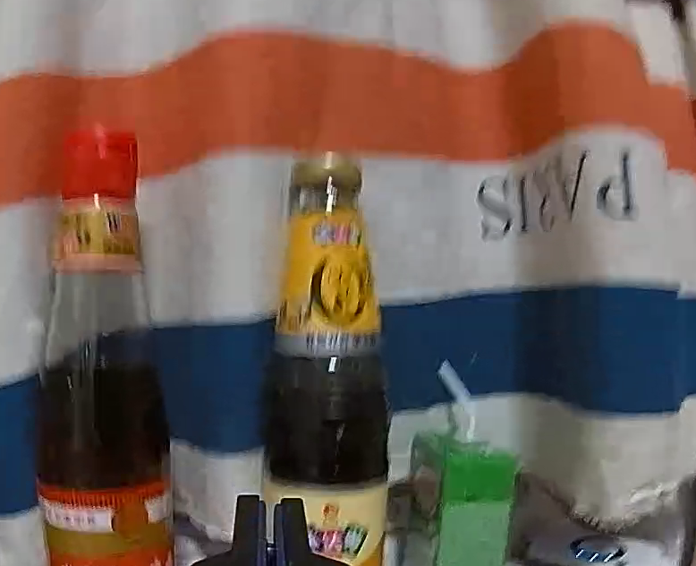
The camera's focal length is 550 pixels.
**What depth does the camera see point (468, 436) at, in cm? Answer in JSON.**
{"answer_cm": 30.4}

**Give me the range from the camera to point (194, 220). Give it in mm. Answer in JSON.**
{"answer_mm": 255}

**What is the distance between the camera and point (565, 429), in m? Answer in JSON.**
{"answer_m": 0.277}

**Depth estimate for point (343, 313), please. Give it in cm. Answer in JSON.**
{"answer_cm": 23.6}

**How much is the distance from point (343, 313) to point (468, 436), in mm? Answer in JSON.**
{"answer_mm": 123}

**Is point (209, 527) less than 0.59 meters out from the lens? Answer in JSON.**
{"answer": true}

